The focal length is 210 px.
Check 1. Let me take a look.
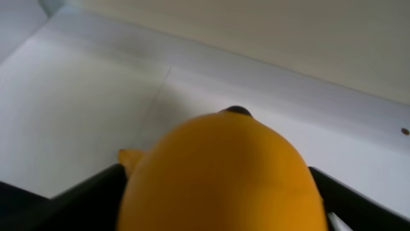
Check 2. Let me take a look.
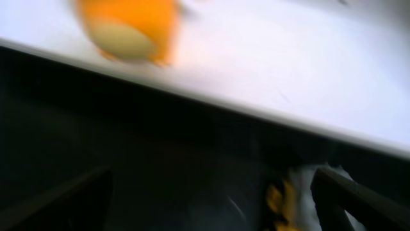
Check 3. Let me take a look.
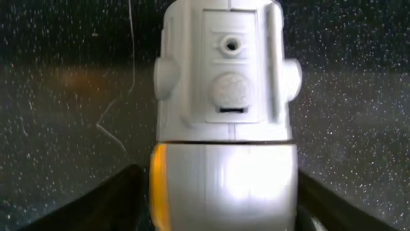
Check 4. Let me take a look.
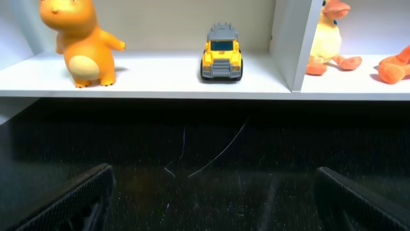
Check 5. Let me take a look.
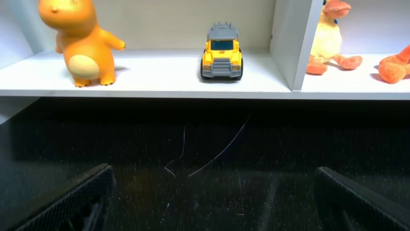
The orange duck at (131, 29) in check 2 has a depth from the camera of 0.121 m.
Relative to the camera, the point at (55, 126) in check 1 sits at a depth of 0.179 m.
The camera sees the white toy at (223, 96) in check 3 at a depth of 0.071 m.
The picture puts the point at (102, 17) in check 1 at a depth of 0.248 m.
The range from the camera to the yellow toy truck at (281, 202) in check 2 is 0.223 m.
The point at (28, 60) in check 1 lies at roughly 0.211 m from the camera.
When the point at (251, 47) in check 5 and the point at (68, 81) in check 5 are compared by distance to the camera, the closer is the point at (68, 81) in check 5.
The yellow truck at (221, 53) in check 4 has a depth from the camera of 0.300 m.
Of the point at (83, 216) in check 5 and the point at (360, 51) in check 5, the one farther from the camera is the point at (360, 51) in check 5.
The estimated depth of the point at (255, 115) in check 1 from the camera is 0.198 m.
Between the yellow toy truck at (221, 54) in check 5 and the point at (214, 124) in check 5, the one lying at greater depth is the point at (214, 124) in check 5.
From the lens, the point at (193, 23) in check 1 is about 0.218 m away.
